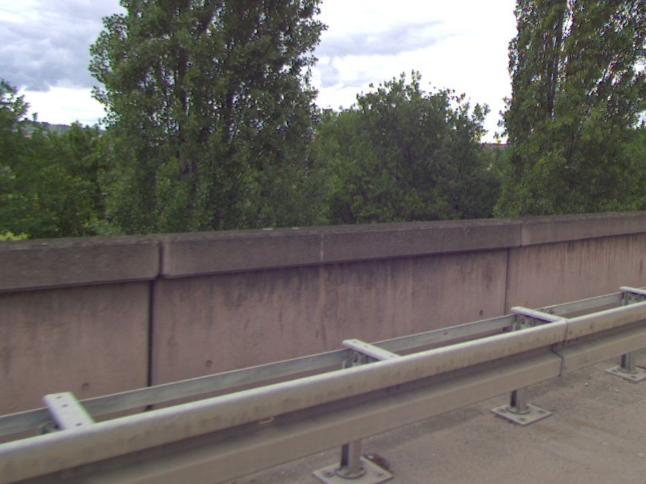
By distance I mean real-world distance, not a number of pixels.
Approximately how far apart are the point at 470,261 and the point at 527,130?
17.7 m

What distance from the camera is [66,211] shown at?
77.9 feet

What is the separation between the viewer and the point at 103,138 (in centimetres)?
1408

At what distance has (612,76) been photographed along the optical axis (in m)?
18.5

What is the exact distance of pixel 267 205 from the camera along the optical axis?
13257 millimetres

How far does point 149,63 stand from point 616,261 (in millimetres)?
10137

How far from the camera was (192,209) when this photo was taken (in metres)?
12.9

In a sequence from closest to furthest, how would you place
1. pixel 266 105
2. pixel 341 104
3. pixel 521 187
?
pixel 266 105
pixel 521 187
pixel 341 104

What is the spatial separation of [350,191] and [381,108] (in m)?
5.98

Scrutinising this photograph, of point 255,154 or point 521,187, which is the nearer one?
point 255,154

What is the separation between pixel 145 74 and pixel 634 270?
10062 mm

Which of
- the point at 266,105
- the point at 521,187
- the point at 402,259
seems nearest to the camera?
the point at 402,259

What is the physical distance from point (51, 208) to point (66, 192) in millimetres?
734

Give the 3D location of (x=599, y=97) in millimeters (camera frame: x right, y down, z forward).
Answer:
(7867, -3927, 18512)

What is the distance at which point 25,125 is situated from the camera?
1072 inches

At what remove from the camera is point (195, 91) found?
41.0 feet

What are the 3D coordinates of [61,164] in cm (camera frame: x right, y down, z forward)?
(-1009, -292, 2720)

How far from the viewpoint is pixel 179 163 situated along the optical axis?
13.0 meters

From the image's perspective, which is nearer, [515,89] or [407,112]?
[515,89]

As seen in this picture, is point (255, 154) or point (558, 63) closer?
point (255, 154)

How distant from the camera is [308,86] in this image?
51.2 feet

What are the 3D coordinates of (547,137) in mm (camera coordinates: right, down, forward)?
(6469, -2889, 18934)

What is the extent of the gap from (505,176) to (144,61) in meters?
12.7
